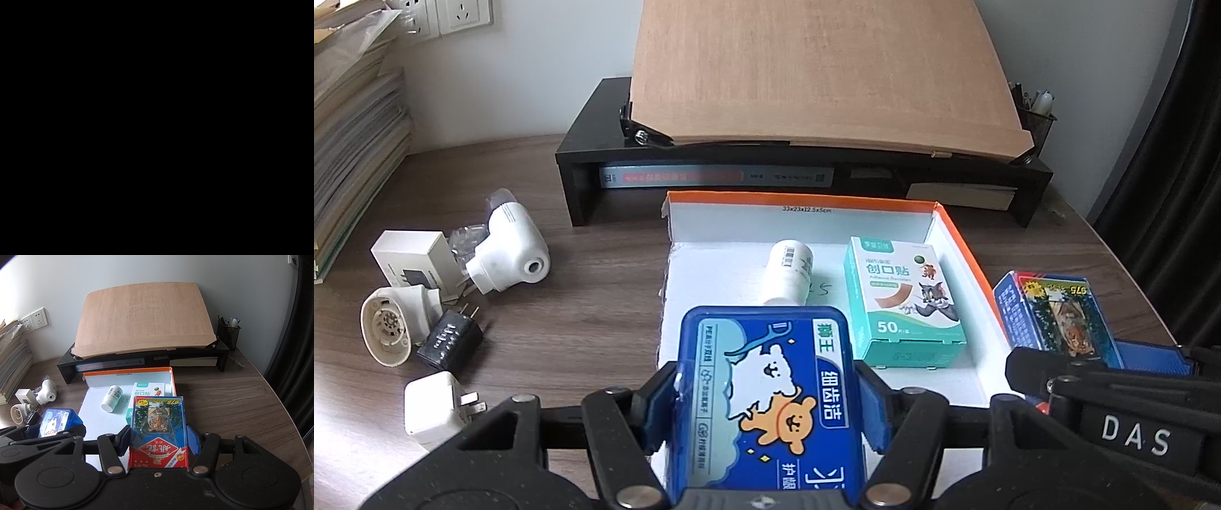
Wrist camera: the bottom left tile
distance from camera to the tabletop near (225, 404) ... 31.2 cm.
distance between the point at (227, 388) and the tabletop near (225, 404) ... 6.0 cm.
distance from camera to the point at (151, 293) ... 37.6 cm.
the point at (278, 382) distance from lens ... 60.0 cm.
